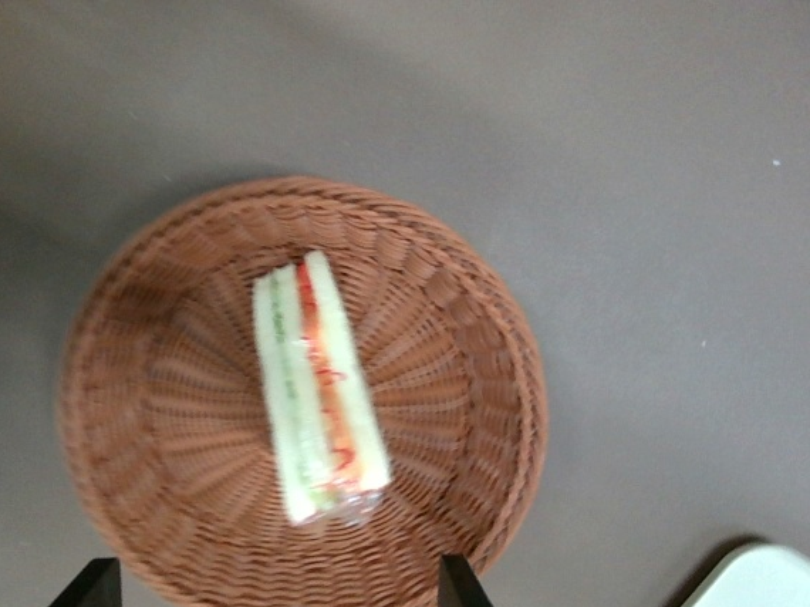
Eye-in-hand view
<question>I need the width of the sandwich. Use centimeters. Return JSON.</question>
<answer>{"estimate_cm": 5.2}</answer>
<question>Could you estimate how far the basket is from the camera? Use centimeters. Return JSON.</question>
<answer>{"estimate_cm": 38.0}</answer>
